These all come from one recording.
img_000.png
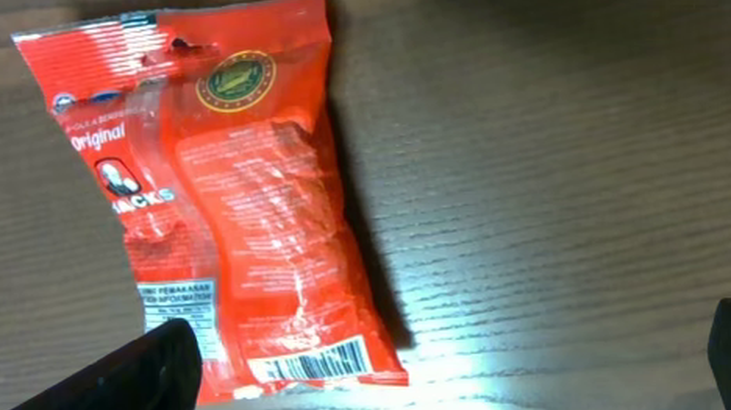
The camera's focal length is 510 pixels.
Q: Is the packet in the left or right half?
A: Left
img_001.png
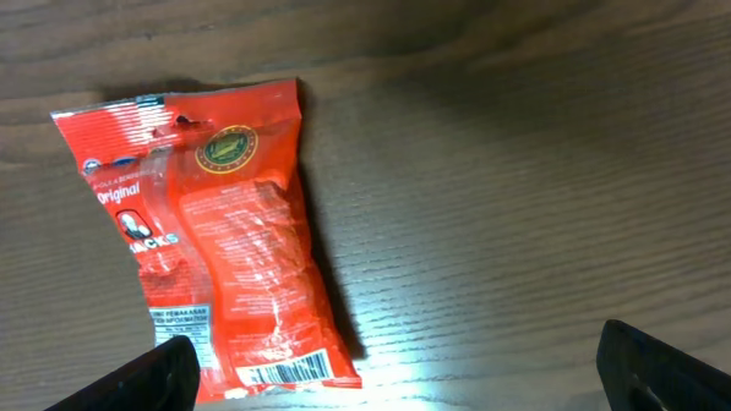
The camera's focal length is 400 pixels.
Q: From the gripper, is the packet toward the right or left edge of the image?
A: Left
